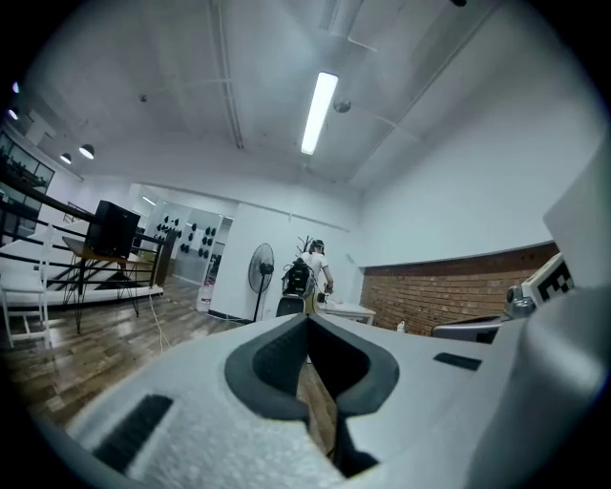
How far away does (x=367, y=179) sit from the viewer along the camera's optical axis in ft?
8.687

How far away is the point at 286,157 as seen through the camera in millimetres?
2793

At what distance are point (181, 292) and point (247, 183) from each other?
2697 millimetres

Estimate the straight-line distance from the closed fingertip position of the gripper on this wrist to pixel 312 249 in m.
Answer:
1.724

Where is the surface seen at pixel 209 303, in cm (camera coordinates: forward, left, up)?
(205.2, 159.7, -103.6)

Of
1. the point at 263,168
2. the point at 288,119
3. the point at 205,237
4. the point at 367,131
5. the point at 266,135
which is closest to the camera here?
the point at 367,131

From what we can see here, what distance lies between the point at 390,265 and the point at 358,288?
81.7cm

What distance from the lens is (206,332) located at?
144.9cm

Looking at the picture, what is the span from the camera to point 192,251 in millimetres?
3642

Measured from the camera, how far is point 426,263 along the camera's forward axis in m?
1.354

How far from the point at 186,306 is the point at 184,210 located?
3.196 metres

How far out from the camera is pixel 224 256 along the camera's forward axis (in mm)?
2252

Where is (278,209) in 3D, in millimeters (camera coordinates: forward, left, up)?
(2602, 495, 587)

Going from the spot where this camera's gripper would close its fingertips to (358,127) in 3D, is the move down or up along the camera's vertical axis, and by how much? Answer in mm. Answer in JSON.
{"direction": "up", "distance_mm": 1765}

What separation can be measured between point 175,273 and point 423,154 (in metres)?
6.145

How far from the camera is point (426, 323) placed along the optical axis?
1.110 m

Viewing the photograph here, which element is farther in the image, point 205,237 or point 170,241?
point 205,237

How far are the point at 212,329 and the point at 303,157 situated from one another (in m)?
3.326

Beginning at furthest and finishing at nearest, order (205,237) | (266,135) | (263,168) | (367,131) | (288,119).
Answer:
(205,237), (263,168), (266,135), (288,119), (367,131)

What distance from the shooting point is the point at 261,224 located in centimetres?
249.2

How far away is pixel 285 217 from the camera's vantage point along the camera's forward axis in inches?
102.77

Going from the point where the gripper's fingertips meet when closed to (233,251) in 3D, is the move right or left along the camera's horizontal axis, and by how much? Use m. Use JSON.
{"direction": "left", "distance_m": 1.222}

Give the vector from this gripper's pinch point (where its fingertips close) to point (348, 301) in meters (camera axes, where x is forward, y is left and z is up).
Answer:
(2.335, -0.784, -1.033)

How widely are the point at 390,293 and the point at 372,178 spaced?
2140 millimetres

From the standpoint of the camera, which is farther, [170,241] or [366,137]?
[170,241]

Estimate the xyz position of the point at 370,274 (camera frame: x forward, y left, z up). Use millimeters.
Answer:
(2341, -1136, -575)
